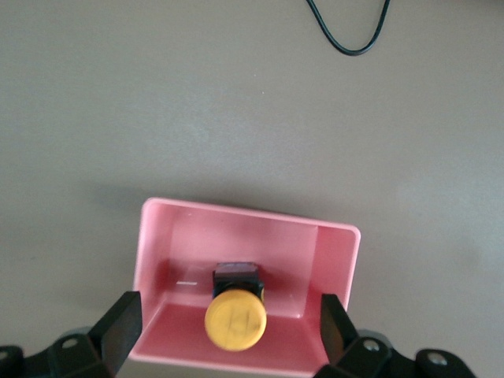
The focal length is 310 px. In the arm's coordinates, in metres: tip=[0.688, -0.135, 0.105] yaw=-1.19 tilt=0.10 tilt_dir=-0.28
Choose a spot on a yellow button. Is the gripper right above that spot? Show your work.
Yellow button: pixel (235, 318)
Going straight down, the gripper lands at: (233, 253)
Gap right in the picture ≈ 0.001 m
Gap up in the picture ≈ -0.022 m
Picture right, in the arm's axes = (cos(yaw), sin(yaw)) = (cos(-1.19), sin(-1.19)) = (0.372, -0.928)
Picture up, in the arm's axes = (-sin(yaw), cos(yaw)) = (0.928, 0.372)
Move = gap right × picture right + gap up × picture up = 0.001 × (0.372, -0.928) + (-0.022) × (0.928, 0.372) = (-0.020, -0.009) m
Goal = tip + move = (0.688, -0.135) + (-0.020, -0.009) = (0.668, -0.144) m
Length of the move = √((-0.020)² + (-0.009)²) = 0.022 m
Lined up (within 0.02 m)? 0.022 ≥ 0.02, so no
